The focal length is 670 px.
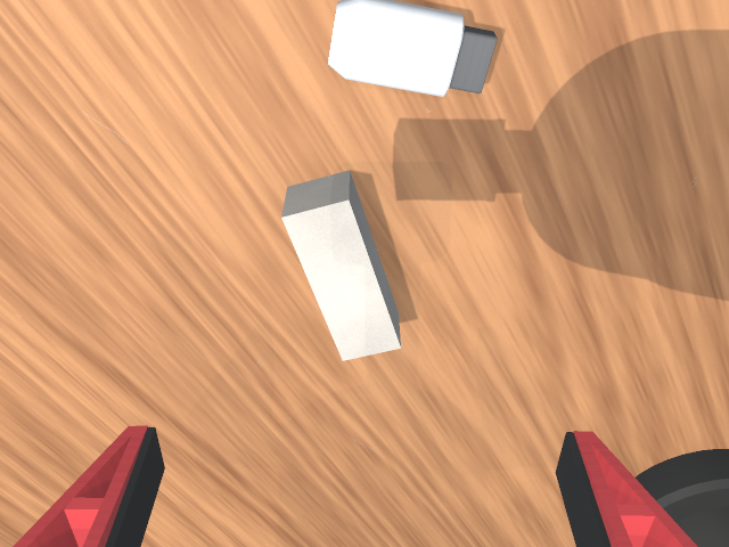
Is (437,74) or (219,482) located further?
(219,482)

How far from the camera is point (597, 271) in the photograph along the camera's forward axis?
26.2cm

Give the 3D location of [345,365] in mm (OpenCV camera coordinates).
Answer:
(-8, 40, 291)

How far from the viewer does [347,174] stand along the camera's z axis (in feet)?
0.765

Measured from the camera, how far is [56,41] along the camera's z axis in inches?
8.26

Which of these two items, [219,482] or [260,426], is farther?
[219,482]

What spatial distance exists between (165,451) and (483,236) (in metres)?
0.187

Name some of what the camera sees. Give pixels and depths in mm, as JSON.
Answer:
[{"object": "block", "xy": [342, 264], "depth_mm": 234}, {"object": "plug", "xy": [409, 47], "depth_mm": 198}]

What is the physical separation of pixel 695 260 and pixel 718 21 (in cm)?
9.1

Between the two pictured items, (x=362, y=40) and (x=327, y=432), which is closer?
(x=362, y=40)

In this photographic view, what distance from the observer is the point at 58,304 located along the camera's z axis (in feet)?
0.889

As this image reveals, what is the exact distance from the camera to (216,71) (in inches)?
8.48

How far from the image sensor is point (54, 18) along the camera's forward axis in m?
0.206

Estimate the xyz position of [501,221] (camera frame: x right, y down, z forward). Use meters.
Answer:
(0.051, -0.019, 0.248)

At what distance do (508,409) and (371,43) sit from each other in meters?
0.182

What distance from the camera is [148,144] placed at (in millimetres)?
230

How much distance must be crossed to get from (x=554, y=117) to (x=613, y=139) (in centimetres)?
2.3

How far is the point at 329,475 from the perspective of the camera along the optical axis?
33.5 cm
